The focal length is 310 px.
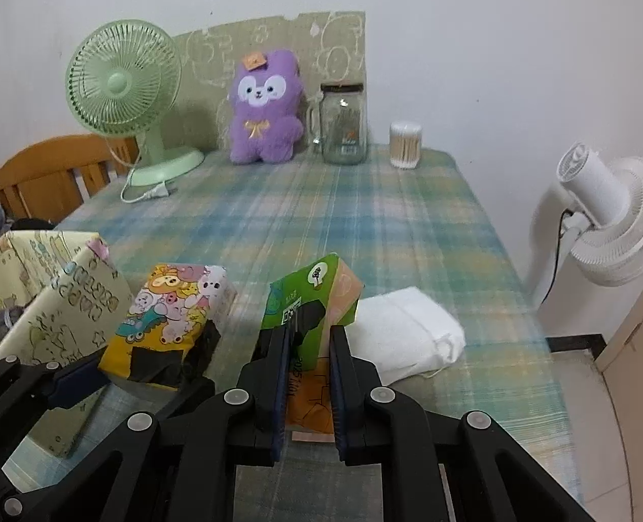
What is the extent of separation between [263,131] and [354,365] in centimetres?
49.4

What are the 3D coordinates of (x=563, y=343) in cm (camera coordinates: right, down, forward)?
(94.1, 32.1, 91.0)

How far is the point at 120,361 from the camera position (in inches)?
4.63

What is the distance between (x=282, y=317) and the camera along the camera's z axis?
0.455 feet

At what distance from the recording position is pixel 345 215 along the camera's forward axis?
0.380m

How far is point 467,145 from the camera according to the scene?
0.568 metres

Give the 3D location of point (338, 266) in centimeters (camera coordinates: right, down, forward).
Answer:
(0.7, 0.2, 12.5)

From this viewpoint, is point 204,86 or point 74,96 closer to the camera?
point 74,96

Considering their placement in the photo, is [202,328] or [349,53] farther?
[349,53]

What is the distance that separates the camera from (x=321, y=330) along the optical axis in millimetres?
110

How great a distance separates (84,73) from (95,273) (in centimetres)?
42.1

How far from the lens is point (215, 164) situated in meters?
0.563

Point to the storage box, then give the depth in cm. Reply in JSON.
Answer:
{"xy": [56, 304], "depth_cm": 14.6}

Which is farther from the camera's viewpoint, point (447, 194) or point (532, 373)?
point (447, 194)

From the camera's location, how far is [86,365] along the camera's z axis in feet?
0.363

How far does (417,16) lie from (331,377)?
0.614m

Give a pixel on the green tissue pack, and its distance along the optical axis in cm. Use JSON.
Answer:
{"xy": [312, 294], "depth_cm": 12.2}

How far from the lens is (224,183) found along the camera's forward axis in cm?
48.4

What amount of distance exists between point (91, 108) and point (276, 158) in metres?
0.355

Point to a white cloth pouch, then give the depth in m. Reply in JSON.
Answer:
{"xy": [406, 334], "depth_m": 0.204}
